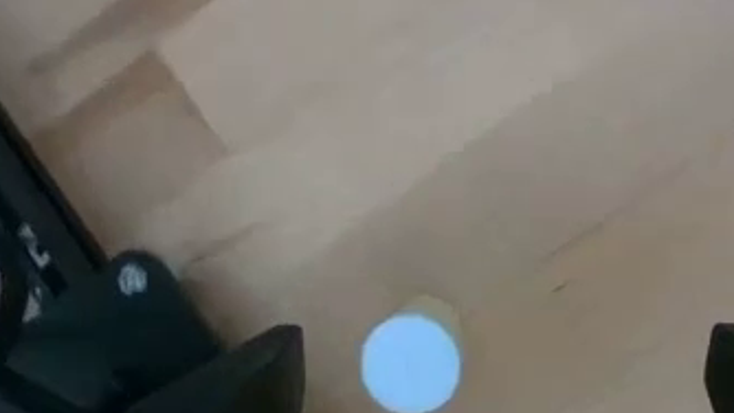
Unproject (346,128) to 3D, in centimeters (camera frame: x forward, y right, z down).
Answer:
(25.3, -0.7, -2.7)

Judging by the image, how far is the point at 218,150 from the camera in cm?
26.2

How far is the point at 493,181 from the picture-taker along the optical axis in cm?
24.4

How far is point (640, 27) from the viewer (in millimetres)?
235

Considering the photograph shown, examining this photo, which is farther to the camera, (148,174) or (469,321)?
(148,174)

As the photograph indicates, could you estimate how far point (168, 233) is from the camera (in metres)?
0.266

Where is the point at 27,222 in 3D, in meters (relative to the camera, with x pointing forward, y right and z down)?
(0.258, -0.117, 0.006)

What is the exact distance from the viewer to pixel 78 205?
272 millimetres

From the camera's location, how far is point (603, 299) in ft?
0.780

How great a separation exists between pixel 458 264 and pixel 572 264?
0.130ft

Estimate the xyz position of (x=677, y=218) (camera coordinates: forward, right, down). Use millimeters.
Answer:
(233, 106, 4)

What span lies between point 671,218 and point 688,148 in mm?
24

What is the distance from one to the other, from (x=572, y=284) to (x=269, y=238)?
0.108m

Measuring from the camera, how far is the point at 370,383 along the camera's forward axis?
18.9cm

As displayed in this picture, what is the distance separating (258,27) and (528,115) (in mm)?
100

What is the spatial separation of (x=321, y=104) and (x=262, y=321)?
0.265 feet

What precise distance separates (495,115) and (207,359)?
127mm

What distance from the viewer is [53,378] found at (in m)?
0.243

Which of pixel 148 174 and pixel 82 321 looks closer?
pixel 82 321

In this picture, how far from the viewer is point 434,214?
0.814 feet
